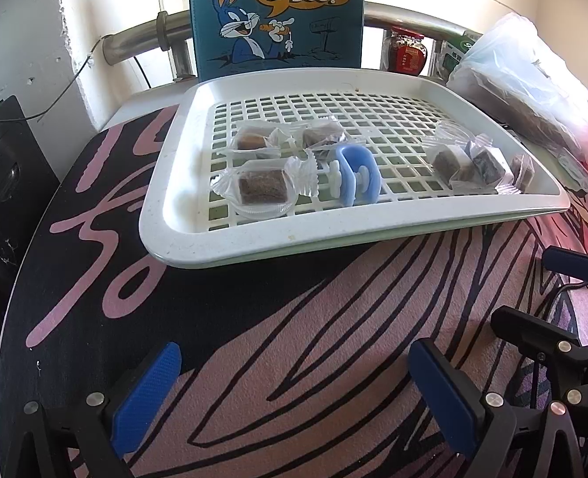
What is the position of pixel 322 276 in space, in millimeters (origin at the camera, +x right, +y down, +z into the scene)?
(14, 19, 134)

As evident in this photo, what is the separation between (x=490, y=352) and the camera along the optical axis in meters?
0.10

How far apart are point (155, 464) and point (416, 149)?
10.29 inches

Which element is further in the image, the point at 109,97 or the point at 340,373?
the point at 109,97

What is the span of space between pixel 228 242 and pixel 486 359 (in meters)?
0.14

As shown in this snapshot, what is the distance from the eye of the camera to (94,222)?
0.16 metres

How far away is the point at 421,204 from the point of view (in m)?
0.11

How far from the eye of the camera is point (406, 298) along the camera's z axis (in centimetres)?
12.5

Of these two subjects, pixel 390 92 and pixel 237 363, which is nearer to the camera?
pixel 237 363

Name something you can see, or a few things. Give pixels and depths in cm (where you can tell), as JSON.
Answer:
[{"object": "light blue clip", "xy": [355, 175], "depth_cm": 14.4}, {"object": "clear plastic bag", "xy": [525, 78]}, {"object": "white slotted tray", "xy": [185, 232]}]

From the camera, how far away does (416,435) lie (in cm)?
8.2

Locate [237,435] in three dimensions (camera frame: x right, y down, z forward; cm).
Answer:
(-2.2, 7.7, 8.5)

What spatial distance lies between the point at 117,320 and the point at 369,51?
686mm

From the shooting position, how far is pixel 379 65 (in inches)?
18.82

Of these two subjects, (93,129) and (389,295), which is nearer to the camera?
(389,295)

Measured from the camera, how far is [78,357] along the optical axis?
9.9cm

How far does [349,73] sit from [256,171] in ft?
0.76

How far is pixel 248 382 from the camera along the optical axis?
100 millimetres
